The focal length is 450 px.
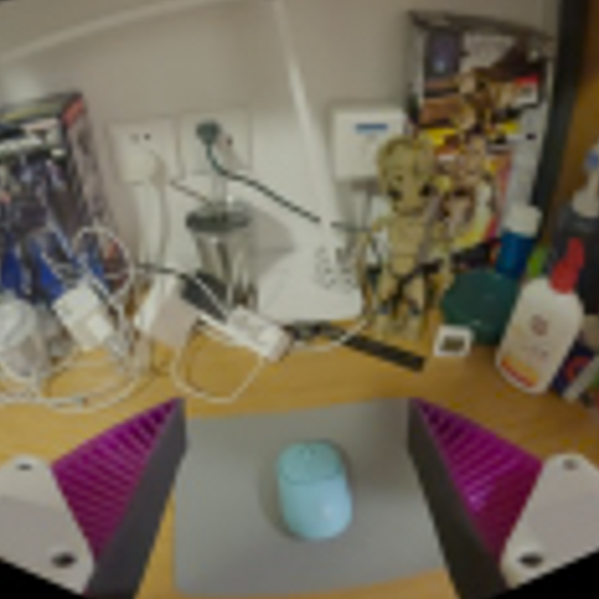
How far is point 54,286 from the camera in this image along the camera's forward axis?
578 millimetres

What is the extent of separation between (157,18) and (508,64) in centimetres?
42.5

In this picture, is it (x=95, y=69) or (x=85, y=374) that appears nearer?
(x=95, y=69)

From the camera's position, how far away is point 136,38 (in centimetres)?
44.5

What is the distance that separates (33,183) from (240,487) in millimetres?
422

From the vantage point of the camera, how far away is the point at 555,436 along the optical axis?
0.442 meters

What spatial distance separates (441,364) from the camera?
0.537 metres

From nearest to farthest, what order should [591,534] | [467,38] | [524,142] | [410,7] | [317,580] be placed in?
1. [591,534]
2. [317,580]
3. [467,38]
4. [410,7]
5. [524,142]

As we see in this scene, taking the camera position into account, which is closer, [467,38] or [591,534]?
[591,534]

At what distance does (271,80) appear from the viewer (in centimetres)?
50.3

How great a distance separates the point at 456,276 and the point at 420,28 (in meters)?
0.336

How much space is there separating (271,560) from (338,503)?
0.281ft

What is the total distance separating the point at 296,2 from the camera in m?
0.438

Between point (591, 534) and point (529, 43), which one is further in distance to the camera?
point (529, 43)

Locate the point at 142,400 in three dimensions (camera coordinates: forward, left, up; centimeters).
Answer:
(51.3, 18.6, -12.6)

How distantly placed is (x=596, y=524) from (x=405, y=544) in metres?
0.357

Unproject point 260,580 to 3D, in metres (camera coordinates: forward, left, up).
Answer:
(0.357, 0.033, -0.265)

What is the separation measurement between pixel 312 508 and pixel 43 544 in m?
0.341

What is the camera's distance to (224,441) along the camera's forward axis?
1.548 feet

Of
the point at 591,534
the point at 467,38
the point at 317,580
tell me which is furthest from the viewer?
the point at 467,38

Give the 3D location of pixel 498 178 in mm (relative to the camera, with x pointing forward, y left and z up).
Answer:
(555, -271, 156)

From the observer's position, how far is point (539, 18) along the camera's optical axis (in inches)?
18.47

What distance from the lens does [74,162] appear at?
1.545 ft
